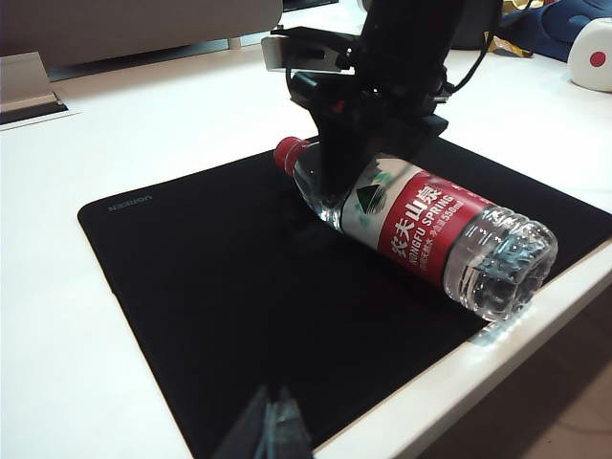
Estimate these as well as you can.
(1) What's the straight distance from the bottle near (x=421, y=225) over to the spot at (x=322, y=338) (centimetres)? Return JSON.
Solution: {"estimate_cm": 8.9}
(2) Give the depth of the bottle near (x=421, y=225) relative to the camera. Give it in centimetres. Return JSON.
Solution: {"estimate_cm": 25.7}
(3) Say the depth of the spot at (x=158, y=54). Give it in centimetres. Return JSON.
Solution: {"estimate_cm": 76.2}
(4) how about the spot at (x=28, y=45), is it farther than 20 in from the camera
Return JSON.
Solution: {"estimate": true}
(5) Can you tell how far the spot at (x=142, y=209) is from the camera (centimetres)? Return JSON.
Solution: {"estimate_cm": 36.7}
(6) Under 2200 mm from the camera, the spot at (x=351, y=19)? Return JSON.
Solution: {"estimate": true}
